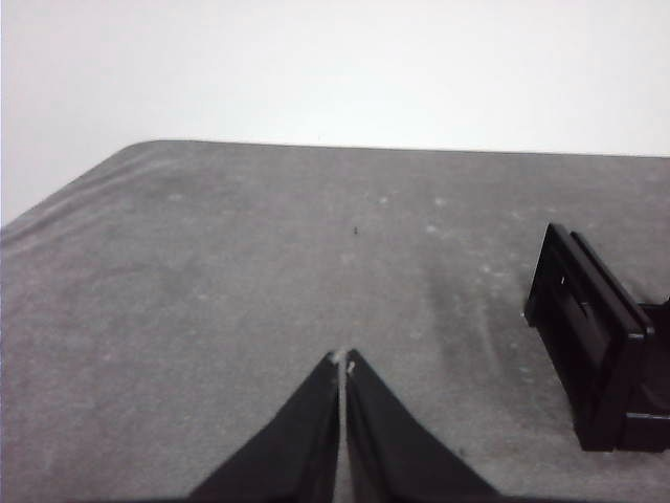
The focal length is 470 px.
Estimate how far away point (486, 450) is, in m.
0.257
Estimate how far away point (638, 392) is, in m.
0.256
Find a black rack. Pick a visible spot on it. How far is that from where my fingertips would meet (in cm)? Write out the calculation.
Where the fingertips would meet: at (346, 366), depth ≈ 12.3 cm
Black rack: at (597, 346), depth ≈ 25.7 cm
Ahead = object depth - fingertip depth = 25.7 - 12.3 = 13.4 cm
Right of the fingertips ≈ 13.6 cm
Down from the fingertips ≈ 2.1 cm
Straight-line distance = √(ahead² + right² + down²) = √(13.4² + 13.6² + 2.1²) = 19.2 cm
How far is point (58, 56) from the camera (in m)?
0.686
